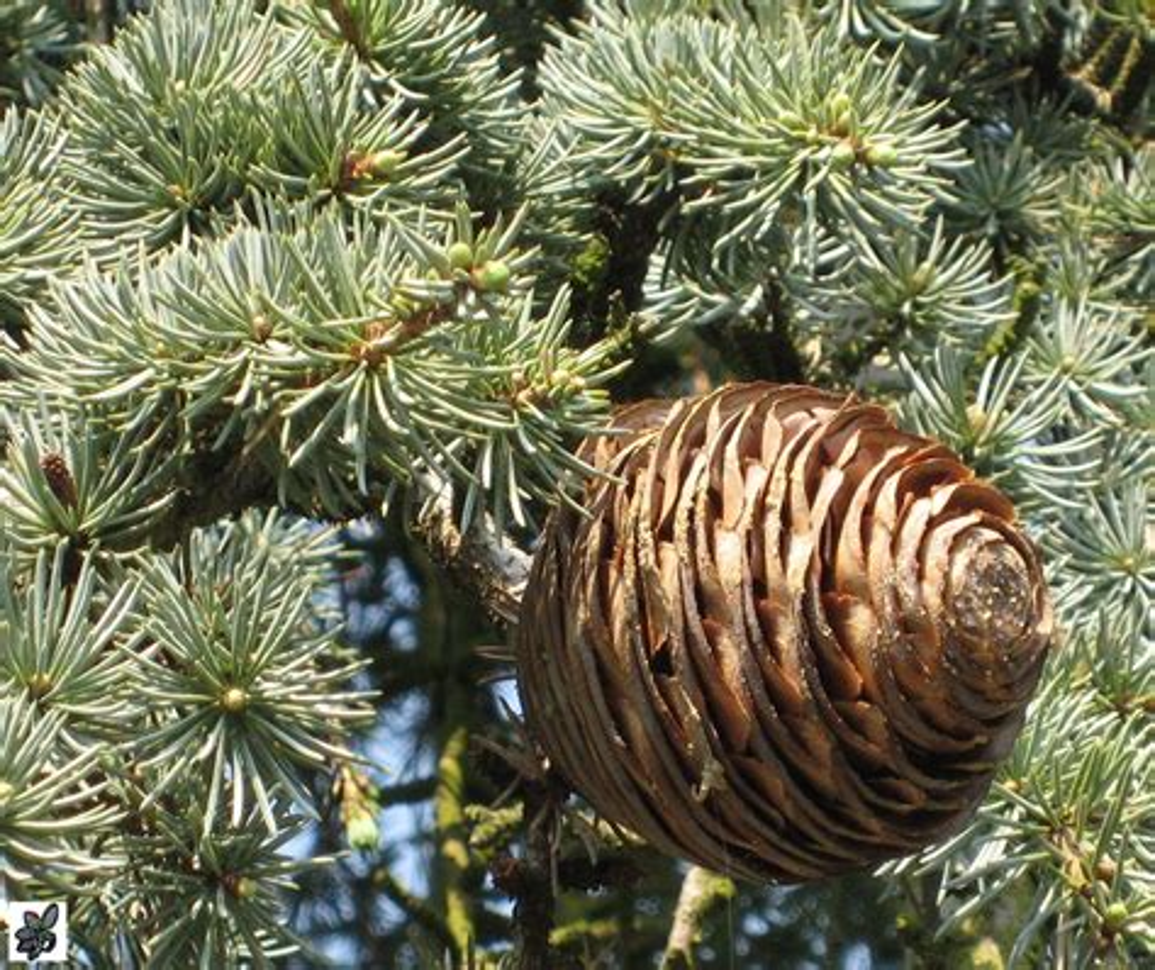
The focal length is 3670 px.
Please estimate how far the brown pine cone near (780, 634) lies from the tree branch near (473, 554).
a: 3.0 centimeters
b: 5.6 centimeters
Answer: b
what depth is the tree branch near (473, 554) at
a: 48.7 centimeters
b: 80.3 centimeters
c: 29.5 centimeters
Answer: a
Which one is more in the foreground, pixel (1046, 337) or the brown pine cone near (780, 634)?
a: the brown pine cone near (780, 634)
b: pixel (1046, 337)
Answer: a
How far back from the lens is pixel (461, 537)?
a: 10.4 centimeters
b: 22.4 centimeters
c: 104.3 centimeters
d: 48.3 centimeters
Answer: d
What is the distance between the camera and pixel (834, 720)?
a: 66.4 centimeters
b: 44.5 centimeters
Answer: b
